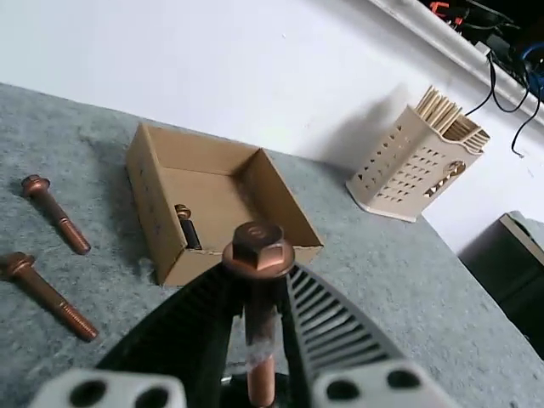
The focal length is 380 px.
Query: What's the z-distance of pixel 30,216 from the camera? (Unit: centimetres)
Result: Pixel 30,216 sits about 28.7 centimetres away.
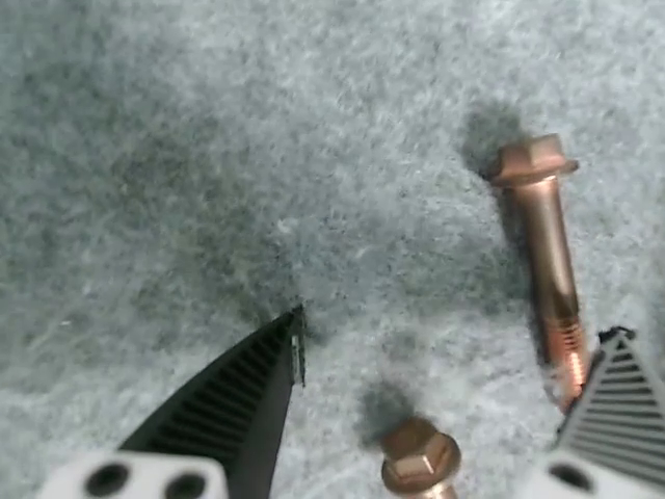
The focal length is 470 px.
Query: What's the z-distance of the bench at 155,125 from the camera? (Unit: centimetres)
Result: The bench at 155,125 sits about 10.4 centimetres away.
